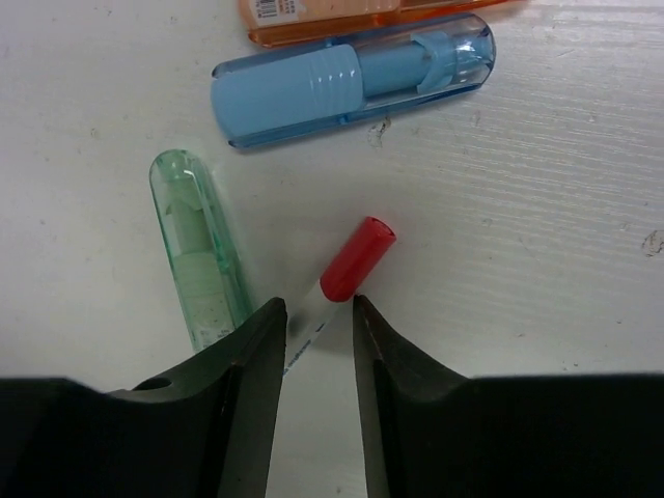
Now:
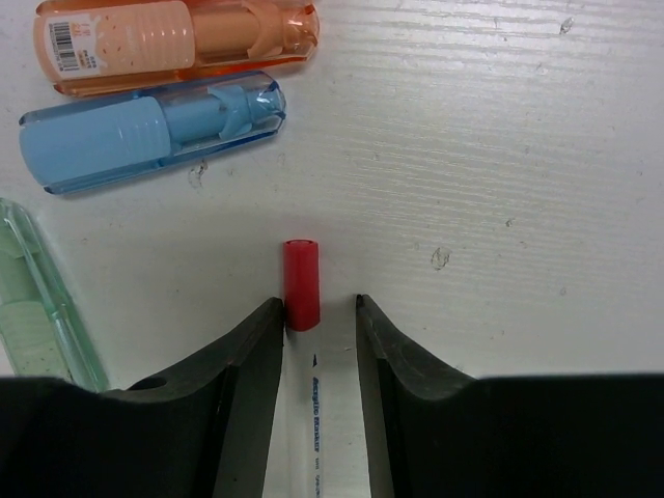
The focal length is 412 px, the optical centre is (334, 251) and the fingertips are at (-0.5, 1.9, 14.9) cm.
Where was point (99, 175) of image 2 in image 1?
[282, 130]
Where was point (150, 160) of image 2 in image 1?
[337, 114]
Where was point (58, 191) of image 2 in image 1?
[240, 145]
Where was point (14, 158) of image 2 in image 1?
[197, 111]
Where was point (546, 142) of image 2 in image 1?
out of view
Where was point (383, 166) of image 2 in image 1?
[600, 130]
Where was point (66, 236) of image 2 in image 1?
[239, 191]
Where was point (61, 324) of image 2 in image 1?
[229, 278]
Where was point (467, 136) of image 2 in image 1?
out of view
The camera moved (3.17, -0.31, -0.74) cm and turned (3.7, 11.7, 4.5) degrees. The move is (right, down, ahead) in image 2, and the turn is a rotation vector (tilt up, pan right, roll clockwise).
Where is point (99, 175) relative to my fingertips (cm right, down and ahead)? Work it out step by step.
Match in image 1: (282, 130)
Lens distortion: small
Without the rotation = (282, 130) rotated by (-3.7, -11.7, -4.5) degrees = (186, 161)
Parallax in x = 186 - 99 = 87 px
Pixels from centre = 186 - 334 = -148 px
Depth = (focal length * move right - pixels from centre * move ahead) / parallax = (412 * 3.17 - (-148) * (-0.74)) / 87 = (1306.04 - 109.52) / 87 = 1196.52 / 87 = 13.8 cm
Right of the camera = (x - centre x) * depth / focal length = (99 - 334) * 13.8 / 412 = -7.9 cm
Down from the camera = (y - centre y) * depth / focal length = (175 - 251) * 13.8 / 412 = -2.5 cm
Offset = (right, down, depth) - fingertips = (-7.9, -2.5, 13.8) - (-0.5, 1.9, 14.9) = (-7.4, -4.4, -1.1) cm
Would closing now pinch that exact spot? no
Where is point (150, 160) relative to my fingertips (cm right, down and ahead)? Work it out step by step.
Match in image 1: (337, 114)
Lens distortion: small
Without the rotation = (337, 114) rotated by (-3.7, -11.7, -4.5) degrees = (243, 144)
Parallax in x = 243 - 150 = 93 px
Pixels from centre = 243 - 334 = -91 px
Depth = (focal length * move right - pixels from centre * move ahead) / parallax = (412 * 3.17 - (-91) * (-0.74)) / 93 = (1306.04 - 67.34) / 93 = 1238.7 / 93 = 13.3 cm
Right of the camera = (x - centre x) * depth / focal length = (150 - 334) * 13.3 / 412 = -5.9 cm
Down from the camera = (y - centre y) * depth / focal length = (160 - 251) * 13.3 / 412 = -2.9 cm
Offset = (right, down, depth) - fingertips = (-5.9, -2.9, 13.3) - (-0.5, 1.9, 14.9) = (-5.4, -4.8, -1.6) cm
Would closing now pinch that exact spot? no
